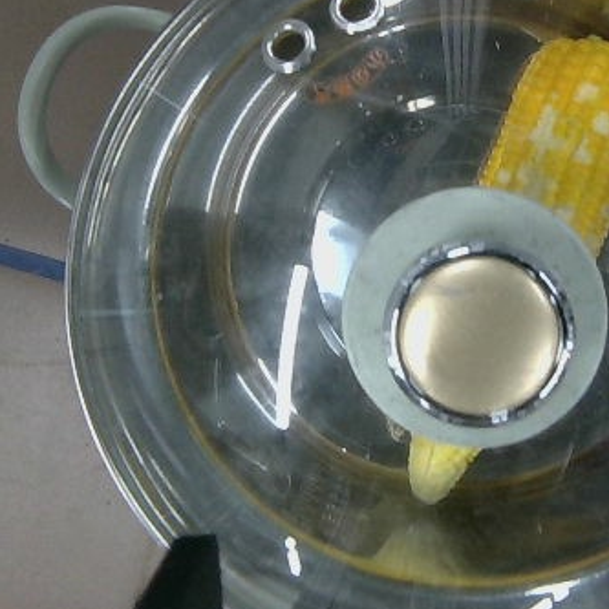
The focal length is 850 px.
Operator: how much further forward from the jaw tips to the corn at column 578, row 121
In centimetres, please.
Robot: 13.7 centimetres
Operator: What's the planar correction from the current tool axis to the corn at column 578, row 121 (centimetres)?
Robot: 4.5 centimetres to the right, 8.4 centimetres up
